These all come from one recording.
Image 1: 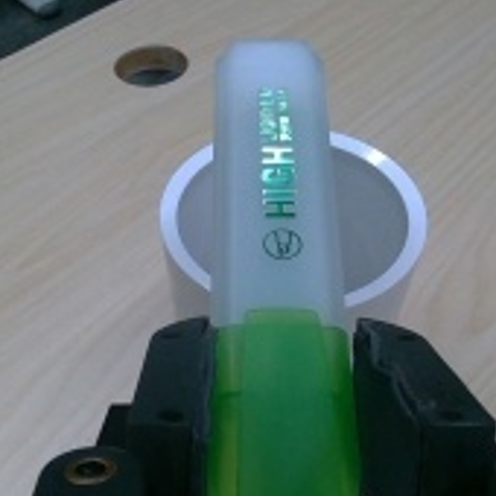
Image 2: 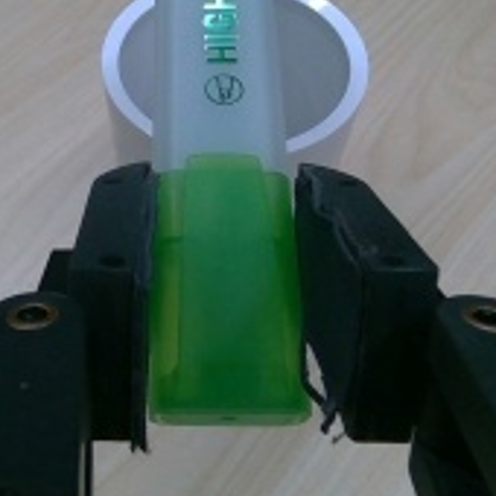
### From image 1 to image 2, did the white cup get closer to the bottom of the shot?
no

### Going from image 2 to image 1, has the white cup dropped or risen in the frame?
dropped

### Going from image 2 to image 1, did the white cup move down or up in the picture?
down

